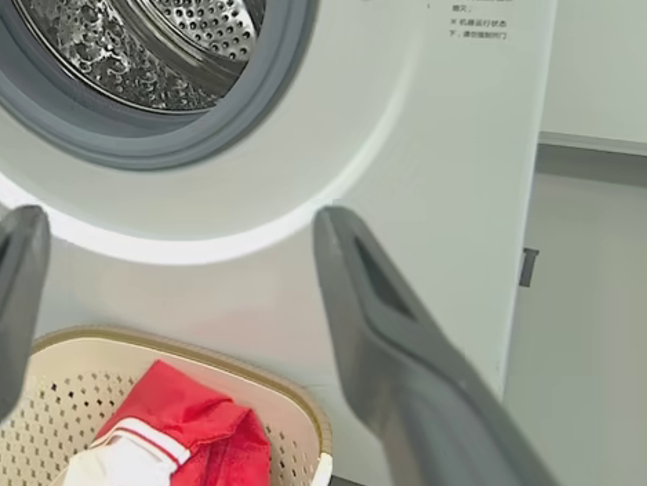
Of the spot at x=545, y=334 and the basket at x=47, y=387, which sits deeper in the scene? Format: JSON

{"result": "spot at x=545, y=334"}

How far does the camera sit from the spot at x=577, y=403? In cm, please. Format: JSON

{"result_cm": 78.6}

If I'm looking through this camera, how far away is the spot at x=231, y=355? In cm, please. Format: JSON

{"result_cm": 59.3}

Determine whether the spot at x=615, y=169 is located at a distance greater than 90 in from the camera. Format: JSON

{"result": false}

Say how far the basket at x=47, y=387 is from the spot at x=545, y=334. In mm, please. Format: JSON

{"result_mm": 578}

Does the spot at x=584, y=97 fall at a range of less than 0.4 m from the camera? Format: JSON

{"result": false}

